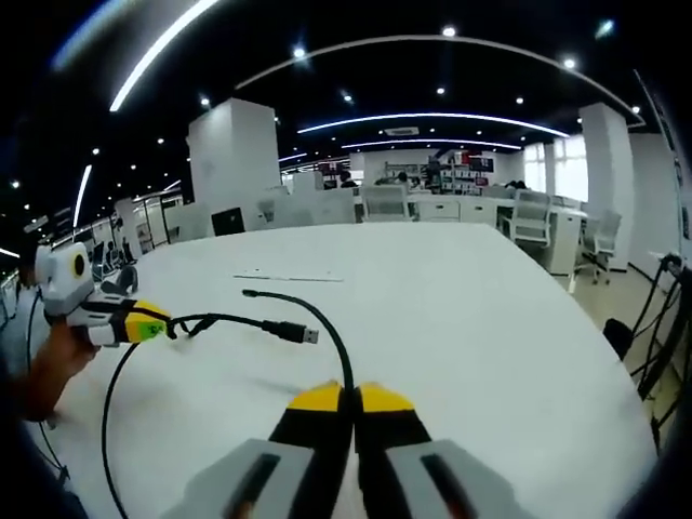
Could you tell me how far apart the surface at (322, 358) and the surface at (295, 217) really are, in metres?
1.059
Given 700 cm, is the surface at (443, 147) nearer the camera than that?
yes
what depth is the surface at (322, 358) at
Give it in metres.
0.246
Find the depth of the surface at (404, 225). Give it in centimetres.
91.0
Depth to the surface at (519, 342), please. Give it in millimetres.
214
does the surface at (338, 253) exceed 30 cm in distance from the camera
yes
